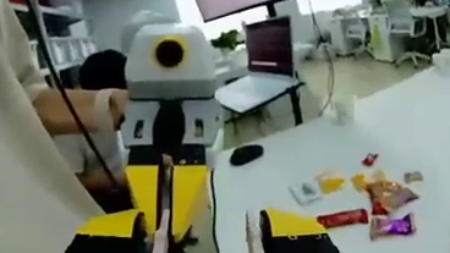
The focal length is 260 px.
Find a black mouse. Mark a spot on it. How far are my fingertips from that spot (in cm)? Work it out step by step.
Where the fingertips would meet: at (223, 197), depth ≈ 12.8 cm
Black mouse: at (245, 154), depth ≈ 71.3 cm
Ahead = object depth − fingertip depth = 71.3 − 12.8 = 58.5 cm
Right of the fingertips ≈ 11.0 cm
Down from the fingertips ≈ 12.3 cm
Distance = √(ahead² + right² + down²) = √(58.5² + 11.0² + 12.3²) = 60.8 cm
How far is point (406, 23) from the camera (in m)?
2.728
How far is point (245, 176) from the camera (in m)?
0.641
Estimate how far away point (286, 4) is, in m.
4.797
